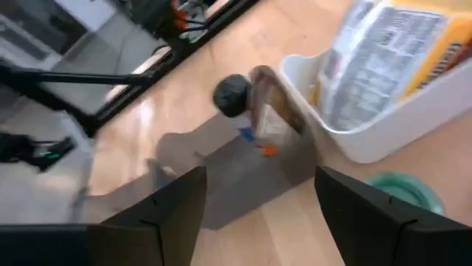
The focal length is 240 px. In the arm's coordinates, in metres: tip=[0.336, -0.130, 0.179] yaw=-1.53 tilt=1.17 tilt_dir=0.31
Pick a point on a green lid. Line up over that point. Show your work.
Green lid: pixel (395, 188)
Going straight down, the gripper lands at: (347, 262)
Gap right in the picture ≈ 0.053 m
Gap up in the picture ≈ 0.009 m
Picture right, in the arm's axes = (cos(yaw), sin(yaw)) = (cos(-1.53), sin(-1.53)) = (0.041, -0.999)
Picture up, in the arm's axes = (-sin(yaw), cos(yaw)) = (0.999, 0.041)
Move = gap right · picture right + gap up · picture up = 0.053 · (0.041, -0.999) + 0.009 · (0.999, 0.041) = (0.011, -0.053) m
New position = tip + move = (0.336, -0.130) + (0.011, -0.053) = (0.347, -0.183) m
Distance to move = √(0.011² + (-0.053)²) = 0.054 m
Already lined up (within 0.02 m)? 0.054 ≥ 0.02, so no
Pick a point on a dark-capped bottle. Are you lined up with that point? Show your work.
Dark-capped bottle: pixel (232, 94)
Going straight down, the gripper lands at: (347, 262)
Gap right in the picture ≈ -0.048 m
Gap up in the picture ≈ 0.141 m
Picture right, in the arm's axes = (cos(yaw), sin(yaw)) = (cos(-1.53), sin(-1.53)) = (0.041, -0.999)
Picture up, in the arm's axes = (-sin(yaw), cos(yaw)) = (0.999, 0.041)
Move = gap right · picture right + gap up · picture up = -0.048 · (0.041, -0.999) + 0.141 · (0.999, 0.041) = (0.139, 0.054) m
New position = tip + move = (0.336, -0.130) + (0.139, 0.054) = (0.475, -0.076) m
Distance to move = √(0.139² + 0.054²) = 0.149 m
Lined up (within 0.02 m)? 0.149 ≥ 0.02, so no
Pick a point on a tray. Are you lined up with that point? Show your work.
Tray: pixel (369, 144)
Going straight down, the gripper lands at: (347, 262)
Gap right in the picture ≈ 0.054 m
Gap up in the picture ≈ 0.077 m
Picture right, in the arm's axes = (cos(yaw), sin(yaw)) = (cos(-1.53), sin(-1.53)) = (0.041, -0.999)
Picture up, in the arm's axes = (-sin(yaw), cos(yaw)) = (0.999, 0.041)
Move = gap right · picture right + gap up · picture up = 0.054 · (0.041, -0.999) + 0.077 · (0.999, 0.041) = (0.079, -0.051) m
New position = tip + move = (0.336, -0.130) + (0.079, -0.051) = (0.415, -0.181) m
Distance to move = √(0.079² + (-0.051)²) = 0.094 m
Lined up (within 0.02 m)? 0.094 ≥ 0.02, so no
